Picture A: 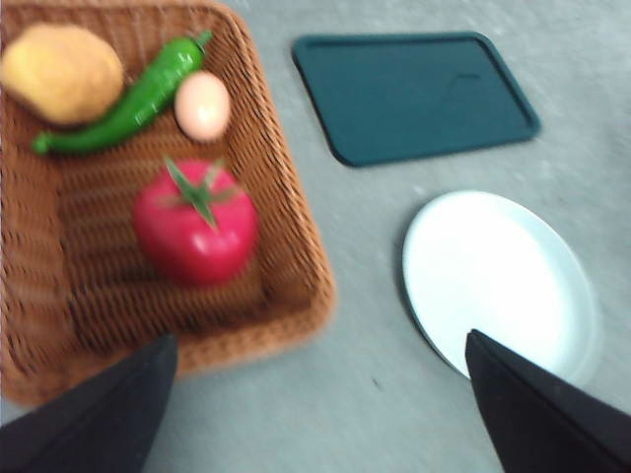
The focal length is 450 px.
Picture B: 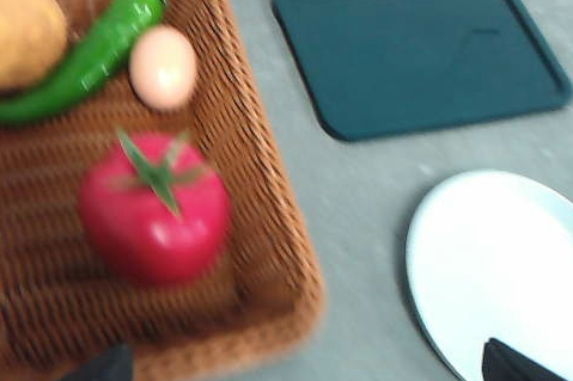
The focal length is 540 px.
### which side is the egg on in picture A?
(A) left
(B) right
A

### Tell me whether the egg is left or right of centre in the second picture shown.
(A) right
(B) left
B

